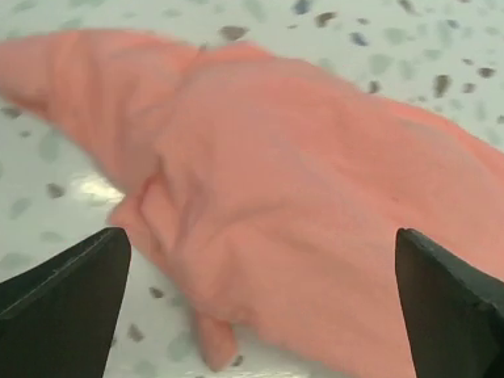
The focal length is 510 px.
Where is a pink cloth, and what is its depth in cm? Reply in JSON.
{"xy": [272, 177], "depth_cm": 32.4}
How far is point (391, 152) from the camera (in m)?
0.391
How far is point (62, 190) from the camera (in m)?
0.325
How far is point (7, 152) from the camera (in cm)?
31.6
